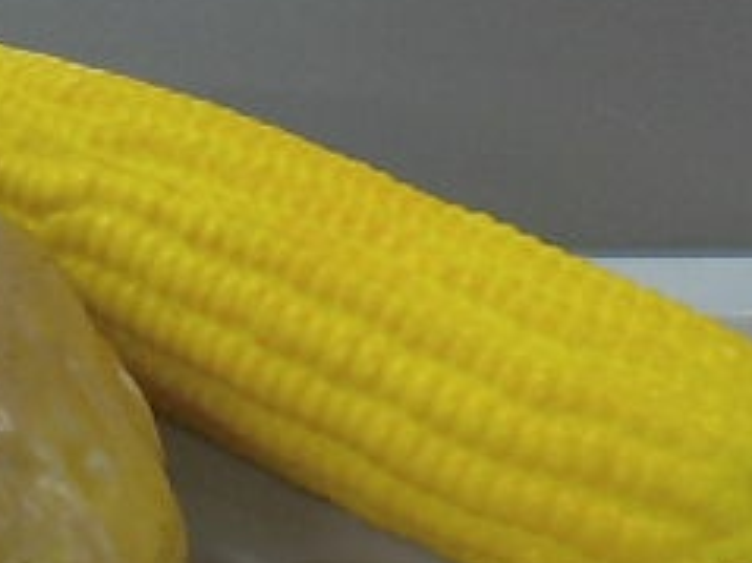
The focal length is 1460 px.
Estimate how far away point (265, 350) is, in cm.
21.4
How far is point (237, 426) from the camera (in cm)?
22.2
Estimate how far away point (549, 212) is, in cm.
32.8
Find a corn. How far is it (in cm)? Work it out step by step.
Pixel: (520, 410)
Opposite edges: (288, 477), (428, 196)
Span in the image = √((428 - 288)² + (477 - 196)²) = 314 px
True span ≈ 4.8 cm
Depth = focal length × true span / span in the image = 1460 × 4.8 / 314 = 22.3 cm
